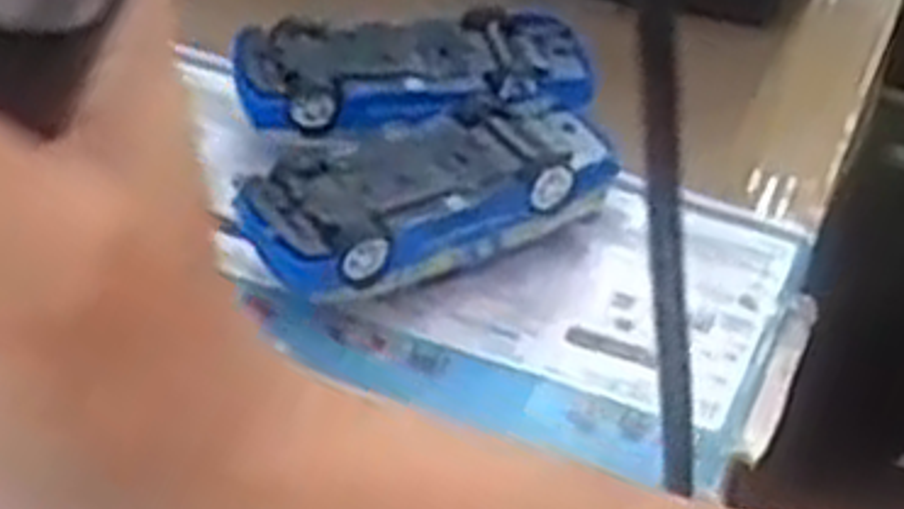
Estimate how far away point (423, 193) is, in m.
0.561
